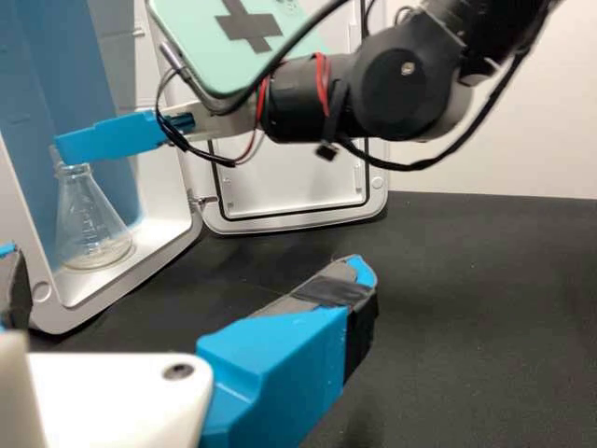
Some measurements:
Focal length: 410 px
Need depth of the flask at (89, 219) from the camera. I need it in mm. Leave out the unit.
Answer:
485
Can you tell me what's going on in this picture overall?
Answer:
A robot arm with a blue gripper tip reaches toward a clear glass flask inside an open, white-framed compartment. More blue and white gripper parts fill the foreground. Everything is set on a black surface with a pale wall behind.
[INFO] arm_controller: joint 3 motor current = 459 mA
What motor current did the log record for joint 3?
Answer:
The log recorded a motor current of 459 mA for joint 3.
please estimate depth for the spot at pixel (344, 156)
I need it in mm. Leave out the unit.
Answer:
581
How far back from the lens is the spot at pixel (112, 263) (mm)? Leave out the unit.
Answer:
498
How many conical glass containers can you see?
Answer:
Just one.
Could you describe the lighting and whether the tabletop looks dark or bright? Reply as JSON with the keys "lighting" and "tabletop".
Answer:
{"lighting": "indoor, moderately bright", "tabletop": "dark"}
